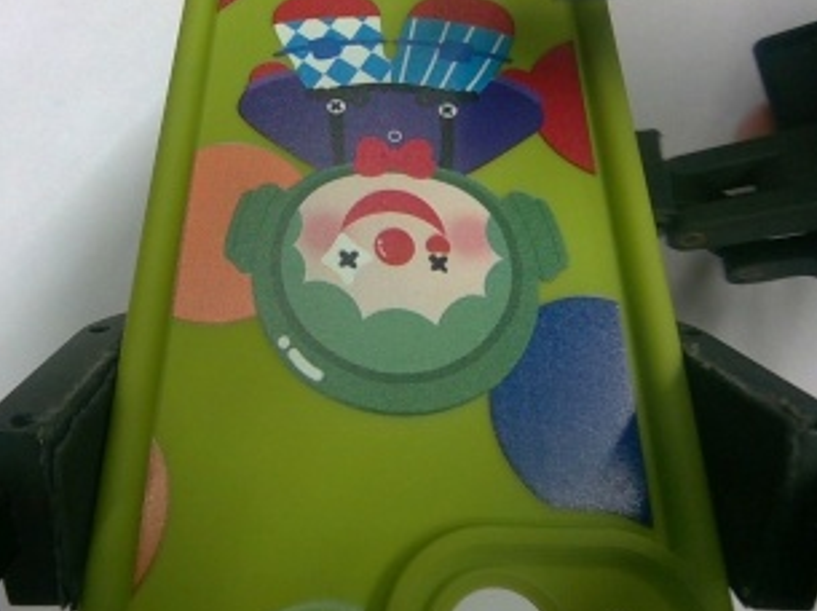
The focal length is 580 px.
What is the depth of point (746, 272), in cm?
12.9
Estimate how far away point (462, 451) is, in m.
0.068
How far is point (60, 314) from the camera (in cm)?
15.7
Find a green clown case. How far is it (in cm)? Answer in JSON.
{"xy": [405, 443], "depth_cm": 6.8}
